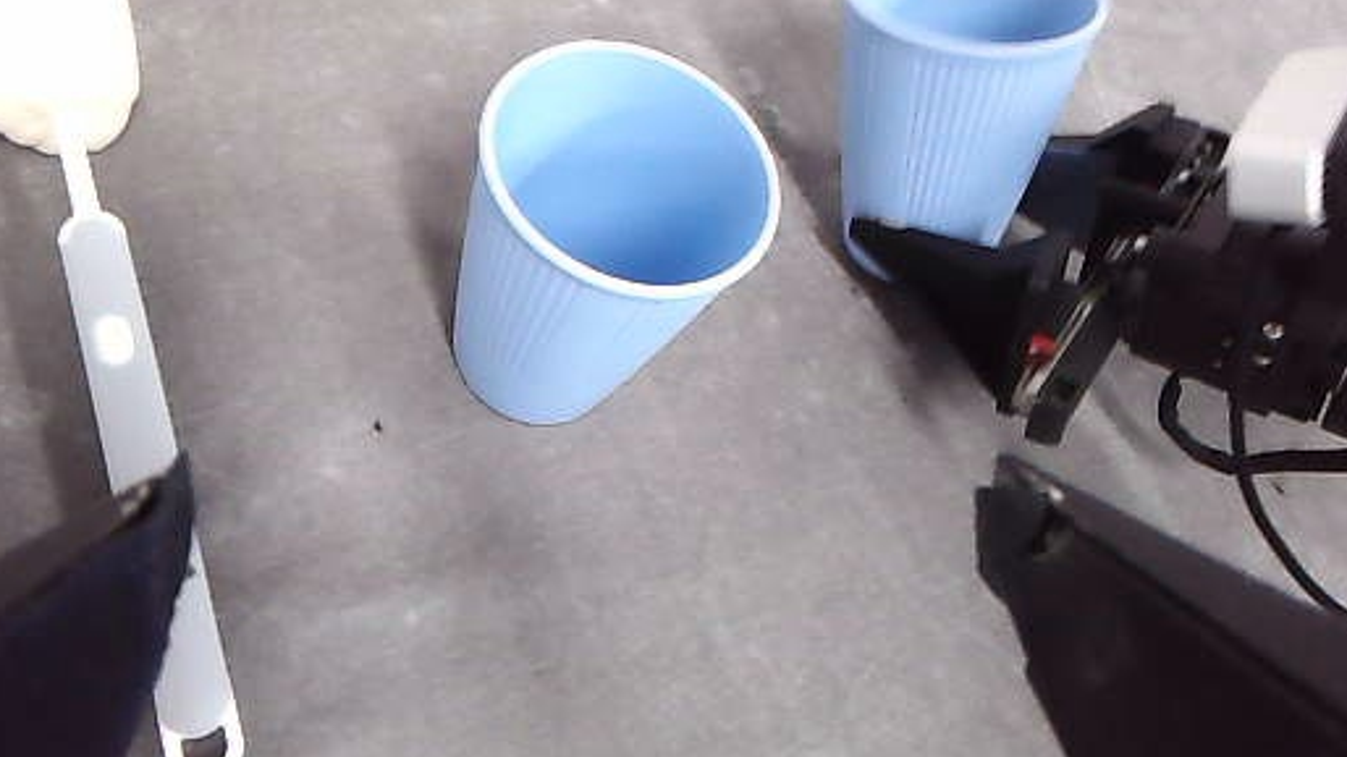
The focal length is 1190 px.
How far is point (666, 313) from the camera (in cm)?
30.8
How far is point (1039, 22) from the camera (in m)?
0.409
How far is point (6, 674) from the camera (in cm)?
9.6
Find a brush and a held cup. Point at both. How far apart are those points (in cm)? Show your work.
Brush: pixel (103, 341), depth ≈ 33.8 cm
Held cup: pixel (965, 64), depth ≈ 36.7 cm
Difference in the image plane ≈ 26.6 cm
Depth difference = 36.7 - 33.8 = 2.9 cm
Distance = √(difference in the image plane² + depth difference²) = √(26.6² + 2.9²) = 26.8 cm
